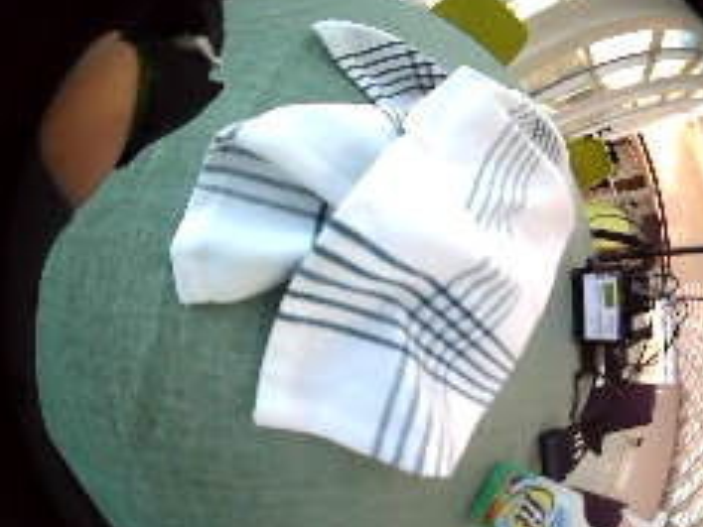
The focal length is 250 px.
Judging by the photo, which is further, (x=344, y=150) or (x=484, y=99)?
(x=484, y=99)

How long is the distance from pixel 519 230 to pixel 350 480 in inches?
8.36

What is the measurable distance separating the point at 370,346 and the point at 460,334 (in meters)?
0.056

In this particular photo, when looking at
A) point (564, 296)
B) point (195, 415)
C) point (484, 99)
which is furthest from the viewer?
point (564, 296)

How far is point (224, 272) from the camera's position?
92 mm

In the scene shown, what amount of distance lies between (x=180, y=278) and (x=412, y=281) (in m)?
0.101

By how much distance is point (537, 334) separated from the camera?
0.654 feet

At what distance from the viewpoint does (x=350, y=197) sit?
8.5 cm

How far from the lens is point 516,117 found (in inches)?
6.22

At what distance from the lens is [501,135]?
14.4 centimetres

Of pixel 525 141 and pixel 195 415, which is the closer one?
pixel 195 415

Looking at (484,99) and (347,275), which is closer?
(347,275)

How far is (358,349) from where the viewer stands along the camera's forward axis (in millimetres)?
105

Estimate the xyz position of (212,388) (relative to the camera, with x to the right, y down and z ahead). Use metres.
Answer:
(-0.064, 0.053, 0.089)

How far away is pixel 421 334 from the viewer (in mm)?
120

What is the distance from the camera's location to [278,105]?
123 mm

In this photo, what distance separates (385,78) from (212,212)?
146 mm

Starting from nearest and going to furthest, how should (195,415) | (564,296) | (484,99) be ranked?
1. (195,415)
2. (484,99)
3. (564,296)

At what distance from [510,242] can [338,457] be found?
182 mm

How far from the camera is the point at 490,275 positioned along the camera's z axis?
11.3cm

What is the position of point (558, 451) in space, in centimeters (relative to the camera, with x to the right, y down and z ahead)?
(25.2, 23.6, 16.3)

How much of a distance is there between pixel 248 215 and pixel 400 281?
74 mm

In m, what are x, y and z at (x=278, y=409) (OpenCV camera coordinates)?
(-0.035, 0.065, 0.095)
